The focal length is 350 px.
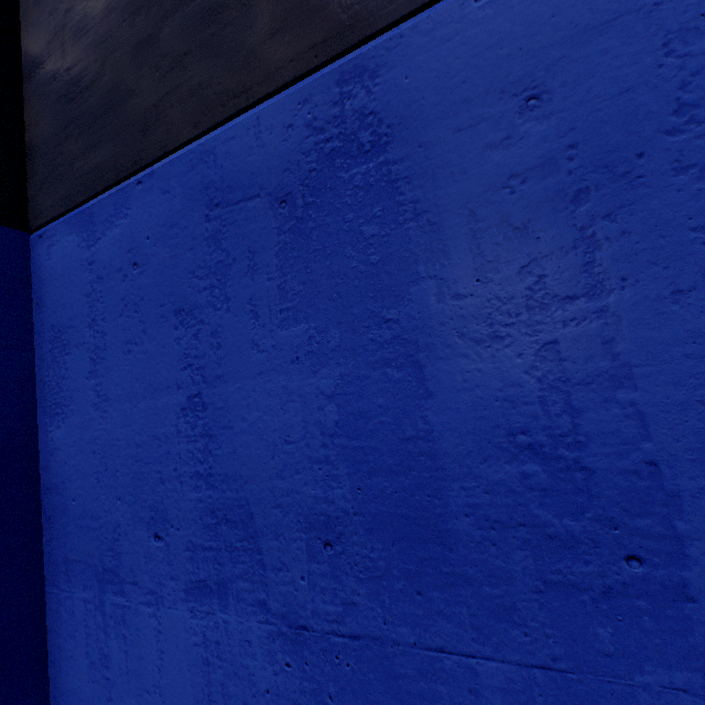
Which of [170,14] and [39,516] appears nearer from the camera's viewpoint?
[170,14]

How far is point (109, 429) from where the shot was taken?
2078 mm

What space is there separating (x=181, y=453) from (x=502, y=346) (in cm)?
163

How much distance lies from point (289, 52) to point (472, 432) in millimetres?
1891

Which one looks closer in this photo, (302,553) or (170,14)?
(302,553)

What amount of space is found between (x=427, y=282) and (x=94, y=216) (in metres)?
2.20

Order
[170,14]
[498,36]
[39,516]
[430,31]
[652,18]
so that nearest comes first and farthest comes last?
[652,18] → [498,36] → [430,31] → [170,14] → [39,516]

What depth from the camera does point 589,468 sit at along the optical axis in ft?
3.64

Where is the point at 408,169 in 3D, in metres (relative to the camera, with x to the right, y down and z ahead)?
(0.22, -0.73, 1.40)

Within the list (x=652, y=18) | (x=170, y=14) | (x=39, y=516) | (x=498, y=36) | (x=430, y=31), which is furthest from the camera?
(x=39, y=516)

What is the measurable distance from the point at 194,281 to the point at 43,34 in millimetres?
2539

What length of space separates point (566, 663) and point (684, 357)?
1.01 metres

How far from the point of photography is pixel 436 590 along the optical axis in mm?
1281

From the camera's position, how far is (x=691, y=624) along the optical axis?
995mm

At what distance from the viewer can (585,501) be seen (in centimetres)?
111

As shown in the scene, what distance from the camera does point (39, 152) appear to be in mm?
2539

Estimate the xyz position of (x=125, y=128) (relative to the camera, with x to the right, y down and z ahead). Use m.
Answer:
(-1.38, -1.36, 2.14)

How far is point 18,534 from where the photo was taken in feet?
7.22

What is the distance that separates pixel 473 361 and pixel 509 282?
0.99 feet

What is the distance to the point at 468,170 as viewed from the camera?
4.26ft

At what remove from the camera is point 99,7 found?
7.57 ft

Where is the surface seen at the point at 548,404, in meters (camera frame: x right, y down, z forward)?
(0.64, 0.17, 1.16)

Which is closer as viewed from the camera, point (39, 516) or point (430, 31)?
point (430, 31)
